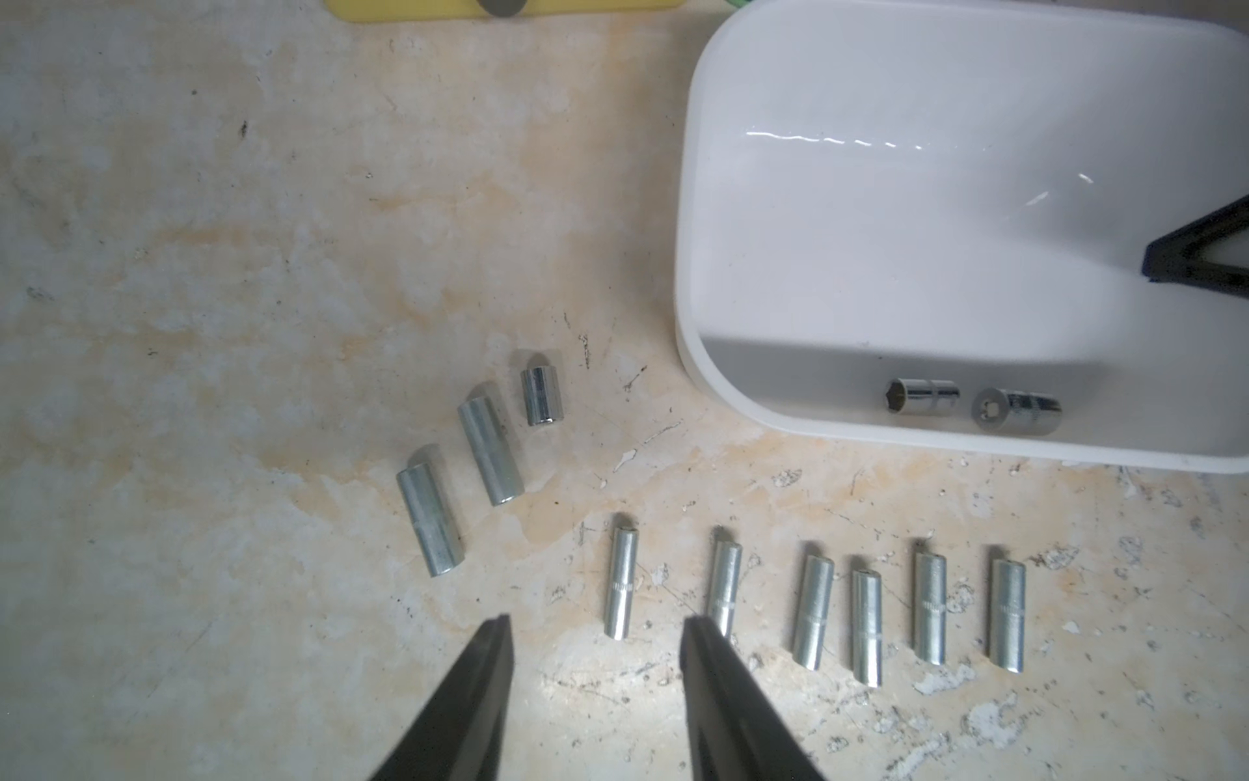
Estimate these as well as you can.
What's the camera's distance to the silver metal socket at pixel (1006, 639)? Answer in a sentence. The depth of the silver metal socket at pixel (1006, 639) is 205 millimeters.
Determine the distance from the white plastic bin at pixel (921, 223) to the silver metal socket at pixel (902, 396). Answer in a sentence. A string stretched from the white plastic bin at pixel (921, 223) to the silver metal socket at pixel (902, 396) would measure 89 millimeters.
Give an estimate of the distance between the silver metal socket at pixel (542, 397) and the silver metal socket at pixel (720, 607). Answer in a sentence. distance from the silver metal socket at pixel (542, 397) to the silver metal socket at pixel (720, 607) is roughly 124 millimeters
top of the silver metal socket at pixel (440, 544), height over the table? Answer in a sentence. Measured up from the table, the highest point of the silver metal socket at pixel (440, 544) is at 15 millimeters.
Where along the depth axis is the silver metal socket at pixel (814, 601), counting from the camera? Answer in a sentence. The distance between the lens and the silver metal socket at pixel (814, 601) is 205 millimeters.
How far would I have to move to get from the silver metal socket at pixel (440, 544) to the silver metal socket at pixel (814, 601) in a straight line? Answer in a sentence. A string stretched from the silver metal socket at pixel (440, 544) to the silver metal socket at pixel (814, 601) would measure 175 millimeters.
